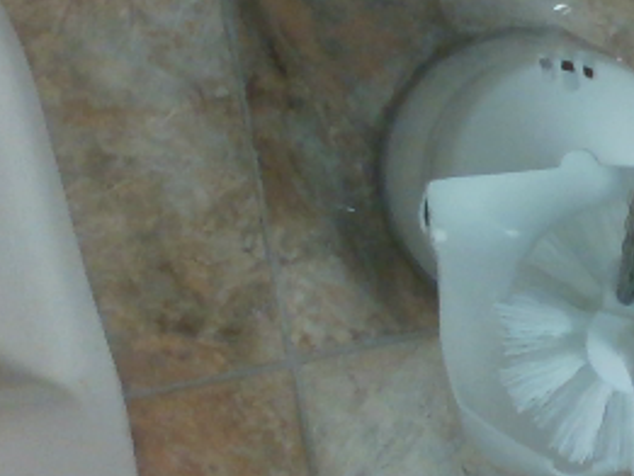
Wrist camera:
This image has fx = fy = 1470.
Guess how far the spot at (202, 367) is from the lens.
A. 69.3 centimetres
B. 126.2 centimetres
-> A
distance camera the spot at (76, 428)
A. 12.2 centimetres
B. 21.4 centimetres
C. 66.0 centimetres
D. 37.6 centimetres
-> C
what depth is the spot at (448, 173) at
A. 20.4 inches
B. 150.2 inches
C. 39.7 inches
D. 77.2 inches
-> A
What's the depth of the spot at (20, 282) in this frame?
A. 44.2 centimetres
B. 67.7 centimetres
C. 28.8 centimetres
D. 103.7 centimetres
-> B
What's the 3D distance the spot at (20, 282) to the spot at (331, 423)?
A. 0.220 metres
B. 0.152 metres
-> B
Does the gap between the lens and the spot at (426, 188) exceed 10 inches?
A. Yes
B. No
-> A
